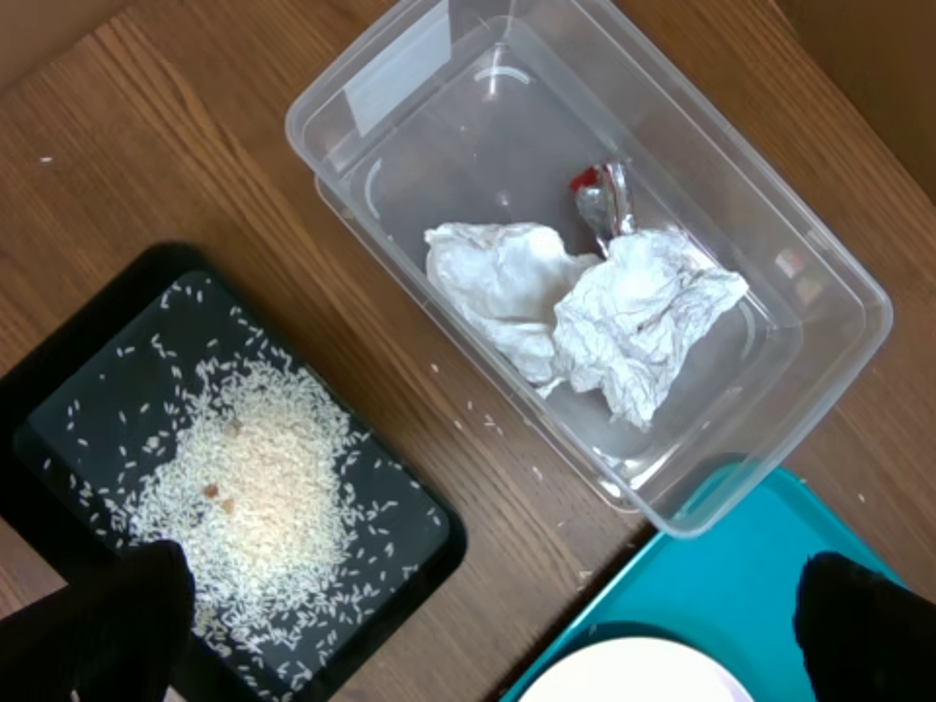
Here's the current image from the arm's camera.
If someone blew on the white plate @ (648, 669) from the side facing away from the middle of the photo, which way would it drift in the image, right or left? Left
If the white plate @ (648, 669) were dragged vertically to the bottom of the photo, would the bottom-left quarter contain it? No
